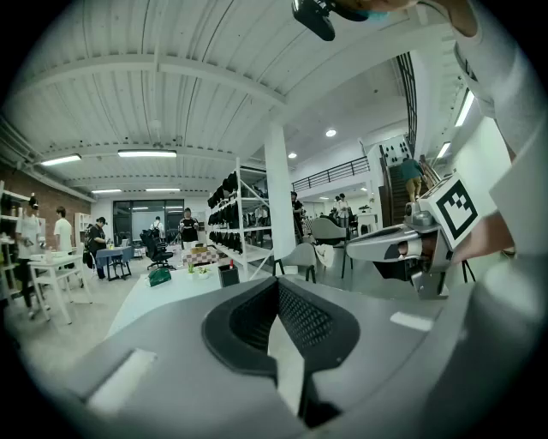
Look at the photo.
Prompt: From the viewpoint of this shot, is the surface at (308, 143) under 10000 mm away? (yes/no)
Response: Yes.

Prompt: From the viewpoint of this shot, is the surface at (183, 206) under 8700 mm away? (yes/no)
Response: Yes.

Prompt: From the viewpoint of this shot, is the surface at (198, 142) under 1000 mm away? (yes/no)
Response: No.

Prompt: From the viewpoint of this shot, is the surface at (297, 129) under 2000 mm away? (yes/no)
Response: No.

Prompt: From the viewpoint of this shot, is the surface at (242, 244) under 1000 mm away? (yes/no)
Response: No.

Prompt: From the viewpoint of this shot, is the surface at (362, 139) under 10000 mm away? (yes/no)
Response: Yes.

